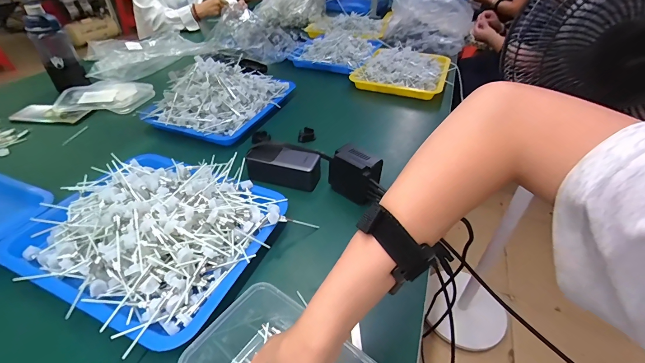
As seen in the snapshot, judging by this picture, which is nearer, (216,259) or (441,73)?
(216,259)

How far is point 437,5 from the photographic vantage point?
3.720 ft

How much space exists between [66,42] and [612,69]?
1.186m

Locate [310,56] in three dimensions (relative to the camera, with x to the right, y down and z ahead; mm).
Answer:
(-42, -422, 1020)

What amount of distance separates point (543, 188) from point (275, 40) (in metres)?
1.059

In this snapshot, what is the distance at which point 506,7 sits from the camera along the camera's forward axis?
219.8 cm

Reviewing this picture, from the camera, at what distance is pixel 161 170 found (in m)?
0.502

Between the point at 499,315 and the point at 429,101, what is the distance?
775 millimetres

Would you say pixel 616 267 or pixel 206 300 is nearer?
pixel 616 267

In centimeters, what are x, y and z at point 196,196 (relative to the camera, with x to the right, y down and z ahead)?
(-17.9, 2.2, 43.2)

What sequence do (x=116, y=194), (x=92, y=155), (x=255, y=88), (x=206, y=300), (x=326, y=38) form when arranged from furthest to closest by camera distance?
(x=326, y=38) > (x=255, y=88) > (x=92, y=155) > (x=116, y=194) > (x=206, y=300)

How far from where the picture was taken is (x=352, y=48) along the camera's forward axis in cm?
103.3

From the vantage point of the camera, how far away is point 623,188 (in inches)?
6.59

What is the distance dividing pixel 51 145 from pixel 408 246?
80.4 centimetres

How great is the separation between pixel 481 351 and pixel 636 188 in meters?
1.113

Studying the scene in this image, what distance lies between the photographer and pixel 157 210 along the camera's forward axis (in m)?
0.401

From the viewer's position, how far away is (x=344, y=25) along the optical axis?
1.256 m

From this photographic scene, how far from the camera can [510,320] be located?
1.025 metres

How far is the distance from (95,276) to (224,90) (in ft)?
1.500

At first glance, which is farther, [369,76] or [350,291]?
[369,76]

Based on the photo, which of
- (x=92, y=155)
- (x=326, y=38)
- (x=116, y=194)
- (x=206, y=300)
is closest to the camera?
(x=206, y=300)

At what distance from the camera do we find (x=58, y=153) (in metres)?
0.651

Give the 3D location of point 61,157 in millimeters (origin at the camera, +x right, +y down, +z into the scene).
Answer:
(-555, -51, 644)
